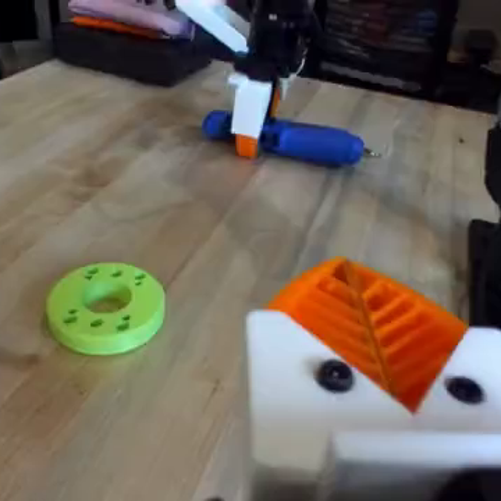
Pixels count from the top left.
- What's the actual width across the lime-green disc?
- around 8.7 cm
